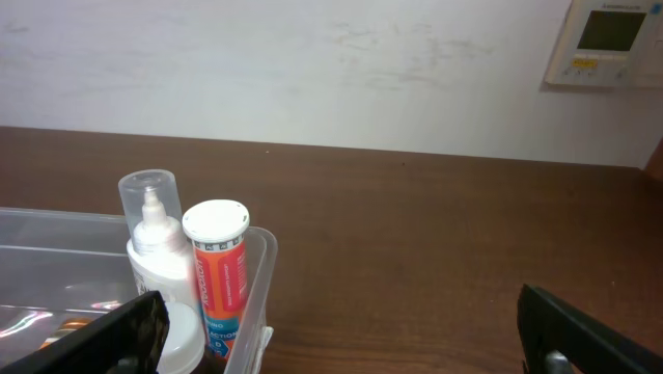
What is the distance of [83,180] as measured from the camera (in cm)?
47.4

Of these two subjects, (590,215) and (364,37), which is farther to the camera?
(364,37)

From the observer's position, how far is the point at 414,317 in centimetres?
30.0

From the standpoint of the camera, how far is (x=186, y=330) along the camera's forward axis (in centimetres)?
14.9

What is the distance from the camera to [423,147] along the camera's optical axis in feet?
2.054

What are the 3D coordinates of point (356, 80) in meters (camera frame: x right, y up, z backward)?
(0.043, 0.182, -0.576)

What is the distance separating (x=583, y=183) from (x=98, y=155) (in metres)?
0.798

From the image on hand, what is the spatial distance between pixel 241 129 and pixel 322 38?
217 millimetres

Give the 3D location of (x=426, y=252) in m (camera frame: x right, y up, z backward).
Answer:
(0.107, -0.074, -0.378)

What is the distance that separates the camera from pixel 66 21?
0.542 m

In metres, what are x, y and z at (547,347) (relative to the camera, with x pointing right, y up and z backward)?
(0.049, -0.036, -0.076)

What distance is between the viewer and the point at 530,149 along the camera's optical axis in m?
0.619

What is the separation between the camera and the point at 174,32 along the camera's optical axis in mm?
548

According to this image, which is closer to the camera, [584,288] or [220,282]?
[220,282]

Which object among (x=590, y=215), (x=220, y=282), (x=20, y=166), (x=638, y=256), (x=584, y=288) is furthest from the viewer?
(x=20, y=166)

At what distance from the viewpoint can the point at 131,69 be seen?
577 mm

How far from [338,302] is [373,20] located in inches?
17.15

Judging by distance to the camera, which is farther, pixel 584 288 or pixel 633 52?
pixel 633 52

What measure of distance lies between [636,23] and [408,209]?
0.453 m

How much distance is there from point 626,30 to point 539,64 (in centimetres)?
12.1

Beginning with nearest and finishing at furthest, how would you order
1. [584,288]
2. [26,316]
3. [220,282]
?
1. [220,282]
2. [26,316]
3. [584,288]

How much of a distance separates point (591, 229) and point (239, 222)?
0.467 m

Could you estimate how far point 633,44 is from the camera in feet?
1.703
